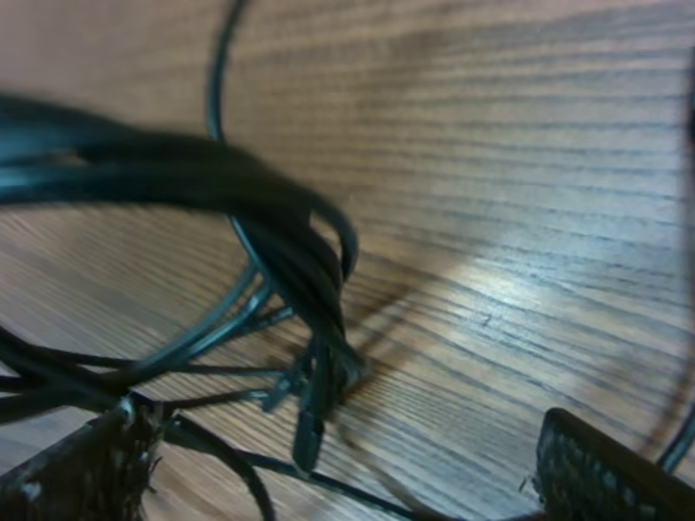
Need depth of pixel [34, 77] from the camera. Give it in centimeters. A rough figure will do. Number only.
35

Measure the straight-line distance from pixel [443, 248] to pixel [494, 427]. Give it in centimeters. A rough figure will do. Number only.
7

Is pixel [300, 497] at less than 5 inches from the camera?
No

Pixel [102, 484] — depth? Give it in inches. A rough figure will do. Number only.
3

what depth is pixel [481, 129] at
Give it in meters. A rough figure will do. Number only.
0.19

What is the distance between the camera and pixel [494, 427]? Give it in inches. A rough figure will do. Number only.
7

